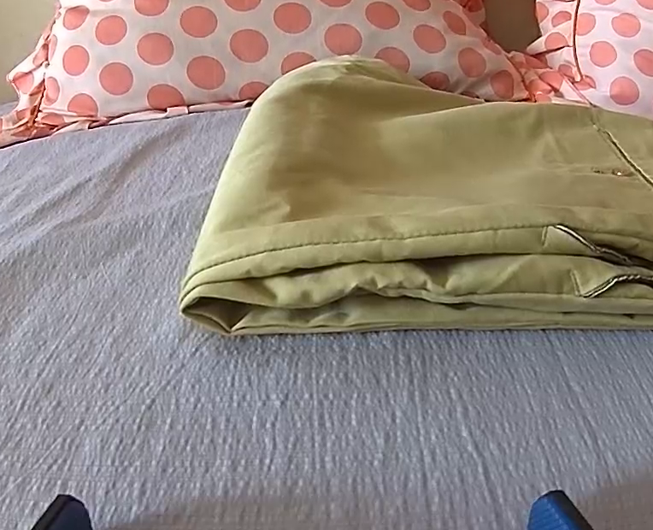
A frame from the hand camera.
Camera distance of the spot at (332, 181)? 21 centimetres.
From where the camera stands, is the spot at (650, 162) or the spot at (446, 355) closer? The spot at (446, 355).
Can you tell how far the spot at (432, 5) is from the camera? 42 centimetres.
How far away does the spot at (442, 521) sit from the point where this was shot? 11 centimetres.
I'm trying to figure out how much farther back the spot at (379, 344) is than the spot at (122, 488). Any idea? 5 centimetres.
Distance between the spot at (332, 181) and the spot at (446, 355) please 9 centimetres.
